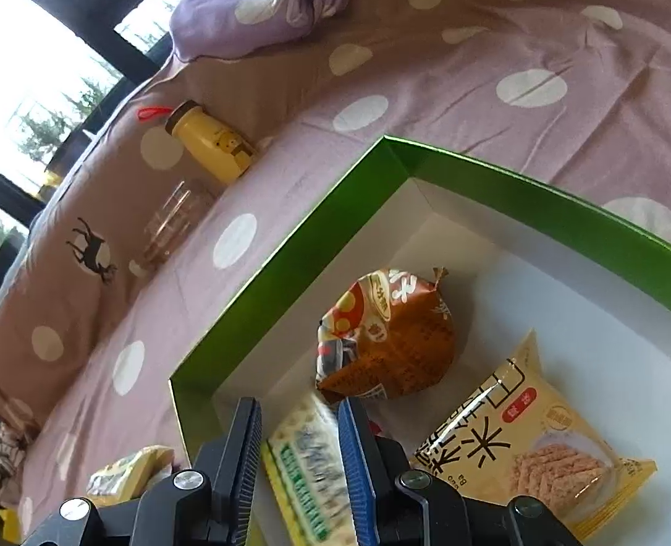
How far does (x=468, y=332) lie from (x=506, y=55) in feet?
1.04

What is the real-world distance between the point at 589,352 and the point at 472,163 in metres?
0.10

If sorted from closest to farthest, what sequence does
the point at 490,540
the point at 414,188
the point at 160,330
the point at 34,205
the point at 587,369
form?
the point at 490,540 → the point at 587,369 → the point at 414,188 → the point at 160,330 → the point at 34,205

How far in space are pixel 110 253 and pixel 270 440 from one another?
0.48 meters

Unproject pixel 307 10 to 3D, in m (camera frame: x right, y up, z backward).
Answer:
(-0.028, 0.357, -0.426)

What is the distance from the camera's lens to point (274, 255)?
21.5cm

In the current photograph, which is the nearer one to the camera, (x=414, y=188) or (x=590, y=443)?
(x=590, y=443)

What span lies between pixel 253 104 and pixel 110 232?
0.964 ft

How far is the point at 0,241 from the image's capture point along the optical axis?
94.1cm

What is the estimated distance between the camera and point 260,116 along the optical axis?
0.52m

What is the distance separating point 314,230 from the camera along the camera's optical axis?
0.725 feet

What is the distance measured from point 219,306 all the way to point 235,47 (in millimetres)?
366

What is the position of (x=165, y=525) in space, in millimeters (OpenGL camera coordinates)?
(-32, -48, -55)

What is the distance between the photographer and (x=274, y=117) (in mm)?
524

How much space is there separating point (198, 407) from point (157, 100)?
487mm

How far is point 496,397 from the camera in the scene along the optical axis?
13.8 cm

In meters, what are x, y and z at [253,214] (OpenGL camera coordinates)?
(-0.089, 0.065, -0.408)

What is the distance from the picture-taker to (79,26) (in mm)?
768

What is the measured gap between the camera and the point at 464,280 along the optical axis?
8.43 inches

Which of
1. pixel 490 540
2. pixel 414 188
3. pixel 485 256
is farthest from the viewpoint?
pixel 414 188

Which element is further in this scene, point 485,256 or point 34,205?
point 34,205

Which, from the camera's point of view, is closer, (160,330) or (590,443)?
(590,443)

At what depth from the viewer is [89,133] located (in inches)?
40.49
